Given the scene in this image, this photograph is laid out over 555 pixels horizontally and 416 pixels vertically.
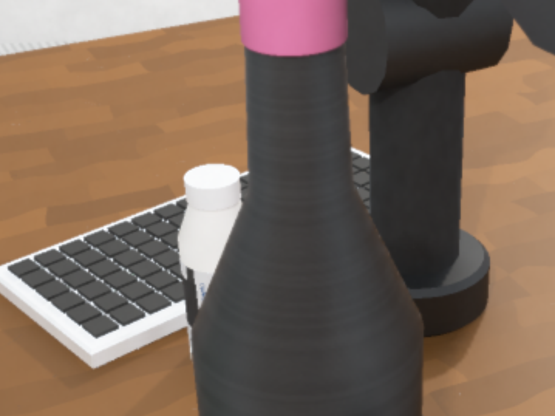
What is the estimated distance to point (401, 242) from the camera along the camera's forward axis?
68.1 centimetres

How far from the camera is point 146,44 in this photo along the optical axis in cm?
118.3

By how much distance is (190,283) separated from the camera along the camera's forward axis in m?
0.644

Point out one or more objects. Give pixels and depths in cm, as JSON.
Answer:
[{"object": "bottle", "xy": [300, 379], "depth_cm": 33.8}]

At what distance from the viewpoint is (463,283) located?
2.233ft
